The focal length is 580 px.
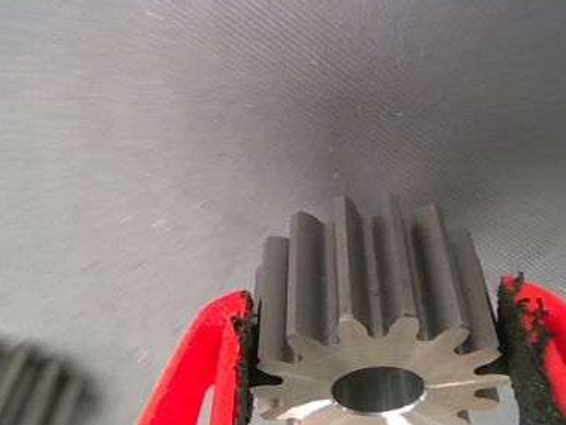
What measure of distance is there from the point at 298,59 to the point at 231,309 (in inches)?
2.04

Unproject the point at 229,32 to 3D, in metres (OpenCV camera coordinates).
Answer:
(-0.010, -0.035, 0.110)

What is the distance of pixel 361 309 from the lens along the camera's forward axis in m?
0.082

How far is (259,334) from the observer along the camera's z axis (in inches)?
3.53

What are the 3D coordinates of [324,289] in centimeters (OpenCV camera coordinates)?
(0.6, 1.1, 8.8)

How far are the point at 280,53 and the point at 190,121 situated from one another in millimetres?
26

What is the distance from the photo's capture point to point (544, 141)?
0.402 feet

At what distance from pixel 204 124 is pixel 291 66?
0.93 inches

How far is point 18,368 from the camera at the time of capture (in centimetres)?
17.3

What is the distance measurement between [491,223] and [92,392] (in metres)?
0.133

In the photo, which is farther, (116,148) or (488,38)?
(116,148)

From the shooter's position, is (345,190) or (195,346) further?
(345,190)

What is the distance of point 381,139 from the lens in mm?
125

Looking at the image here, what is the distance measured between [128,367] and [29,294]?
3.8 centimetres

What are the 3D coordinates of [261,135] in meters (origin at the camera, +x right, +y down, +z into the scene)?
(-0.005, -0.017, 0.126)

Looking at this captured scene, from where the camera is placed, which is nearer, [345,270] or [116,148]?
[345,270]

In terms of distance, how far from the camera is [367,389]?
9.6 cm

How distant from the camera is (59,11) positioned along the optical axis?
0.109m

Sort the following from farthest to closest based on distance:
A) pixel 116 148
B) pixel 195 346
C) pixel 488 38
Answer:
pixel 116 148 > pixel 488 38 > pixel 195 346

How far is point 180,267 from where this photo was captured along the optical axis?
15.4 cm

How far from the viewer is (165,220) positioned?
143mm

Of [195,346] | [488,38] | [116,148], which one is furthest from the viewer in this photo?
[116,148]

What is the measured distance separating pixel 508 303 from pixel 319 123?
0.056m
